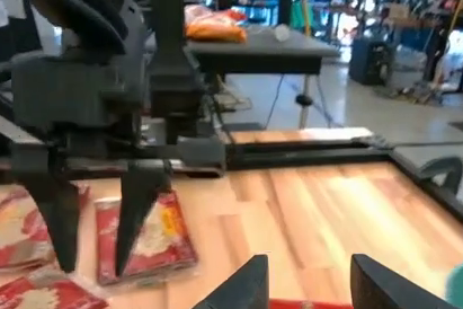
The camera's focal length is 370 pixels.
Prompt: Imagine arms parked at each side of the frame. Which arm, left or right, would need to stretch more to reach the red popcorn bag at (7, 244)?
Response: Right.

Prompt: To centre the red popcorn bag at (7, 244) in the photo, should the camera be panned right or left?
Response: Left.

